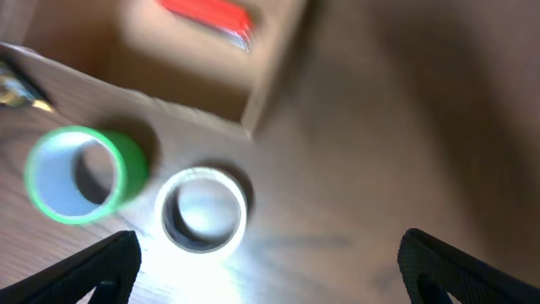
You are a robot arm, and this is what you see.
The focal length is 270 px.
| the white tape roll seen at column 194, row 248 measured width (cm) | 10 |
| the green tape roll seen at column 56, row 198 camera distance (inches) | 10 |
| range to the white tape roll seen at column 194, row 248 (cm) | 29 |
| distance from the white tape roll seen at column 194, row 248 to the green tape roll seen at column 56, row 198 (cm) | 14 |
